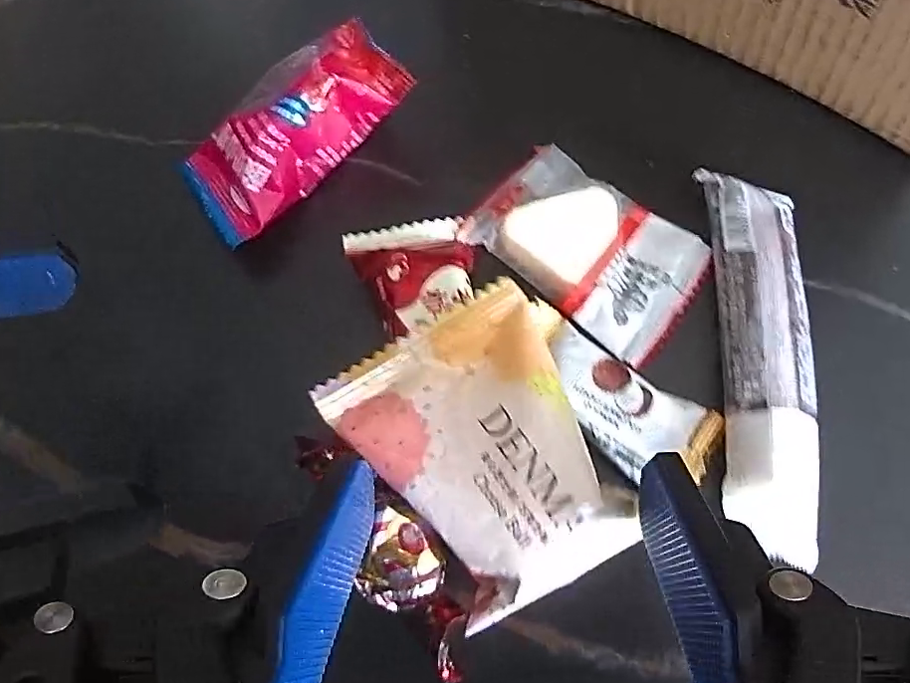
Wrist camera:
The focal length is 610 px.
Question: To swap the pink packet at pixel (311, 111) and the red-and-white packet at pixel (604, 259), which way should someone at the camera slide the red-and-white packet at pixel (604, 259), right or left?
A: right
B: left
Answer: B

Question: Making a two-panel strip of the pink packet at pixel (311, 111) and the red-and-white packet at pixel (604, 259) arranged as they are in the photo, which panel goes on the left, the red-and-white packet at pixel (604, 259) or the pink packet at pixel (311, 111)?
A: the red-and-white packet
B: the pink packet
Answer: B

